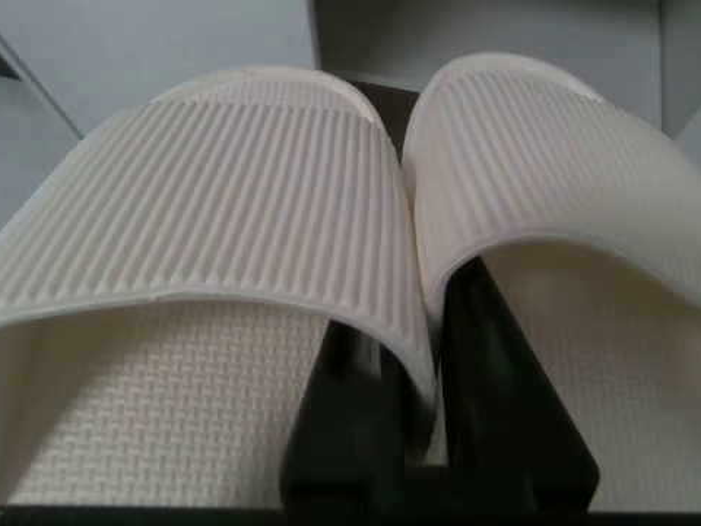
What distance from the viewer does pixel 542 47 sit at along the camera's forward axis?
0.421 metres

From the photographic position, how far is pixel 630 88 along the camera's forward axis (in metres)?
0.397

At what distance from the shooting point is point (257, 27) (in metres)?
0.333

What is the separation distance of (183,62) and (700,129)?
375 mm

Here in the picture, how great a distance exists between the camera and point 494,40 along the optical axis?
42.8cm

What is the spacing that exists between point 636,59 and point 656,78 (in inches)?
1.04

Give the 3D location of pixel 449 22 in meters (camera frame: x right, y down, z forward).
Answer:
(0.092, -0.224, 0.435)

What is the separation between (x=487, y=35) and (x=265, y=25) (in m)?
0.215

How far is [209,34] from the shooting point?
35.2 centimetres

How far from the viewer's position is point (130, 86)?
428 millimetres

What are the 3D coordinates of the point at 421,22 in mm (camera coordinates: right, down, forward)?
(67, -228, 444)

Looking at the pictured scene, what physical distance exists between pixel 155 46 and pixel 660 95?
1.364 feet

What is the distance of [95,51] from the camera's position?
0.401 metres

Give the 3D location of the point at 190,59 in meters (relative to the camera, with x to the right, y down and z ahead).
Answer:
(-0.125, -0.160, 0.378)

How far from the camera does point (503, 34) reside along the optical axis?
0.428 meters

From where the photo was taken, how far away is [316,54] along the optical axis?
342mm
